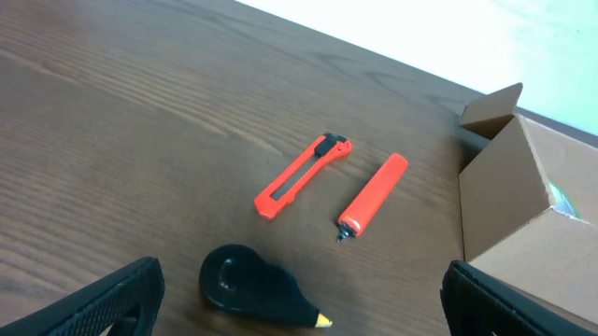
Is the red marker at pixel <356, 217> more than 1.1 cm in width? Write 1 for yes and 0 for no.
1

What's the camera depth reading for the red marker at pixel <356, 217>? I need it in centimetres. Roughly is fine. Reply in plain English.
Roughly 25 cm from the viewpoint.

